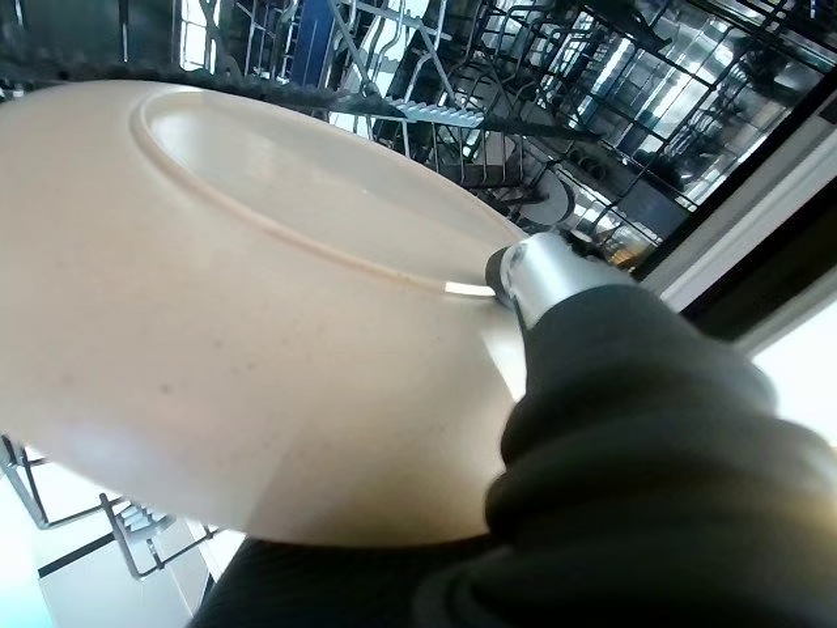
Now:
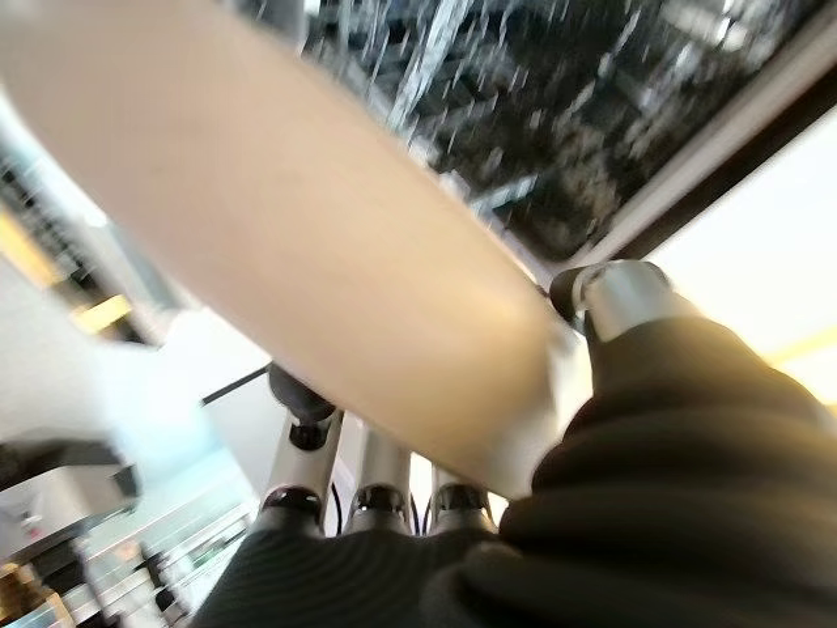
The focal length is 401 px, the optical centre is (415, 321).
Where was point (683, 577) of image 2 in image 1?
on the gripper
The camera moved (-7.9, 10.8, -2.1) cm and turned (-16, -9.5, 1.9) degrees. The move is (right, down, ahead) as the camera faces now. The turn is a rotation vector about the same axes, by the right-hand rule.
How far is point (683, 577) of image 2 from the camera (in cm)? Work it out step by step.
In image 1: it moves with the camera, so can't triangulate
Depth ≈ 4.0 cm
